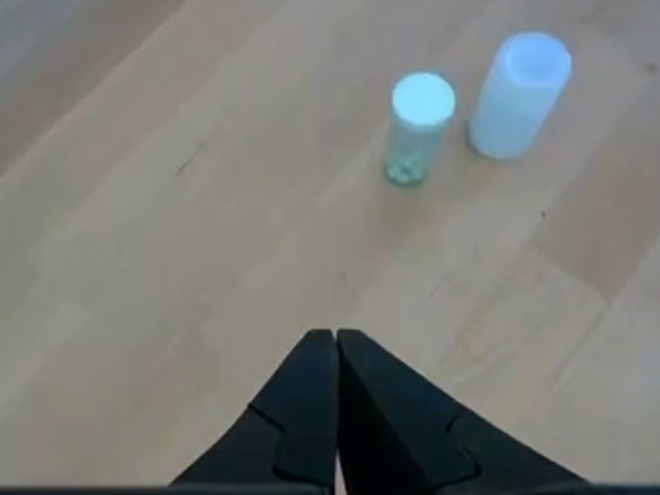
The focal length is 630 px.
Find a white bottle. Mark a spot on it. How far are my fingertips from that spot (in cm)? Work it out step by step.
Where the fingertips would meet: pixel (330, 366), depth ≈ 11.0 cm
White bottle: pixel (528, 76), depth ≈ 27.2 cm
Forward = object depth − fingertip depth = 27.2 − 11.0 = 16.2 cm
Right of the fingertips ≈ 10.1 cm
Down from the fingertips ≈ -9.7 cm
Straight-line distance = √(forward² + right² + down²) = √(16.2² + 10.1² + (-9.7)²) = 21.4 cm
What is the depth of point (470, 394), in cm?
28.6
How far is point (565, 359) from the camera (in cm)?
28.8
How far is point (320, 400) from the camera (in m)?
0.078
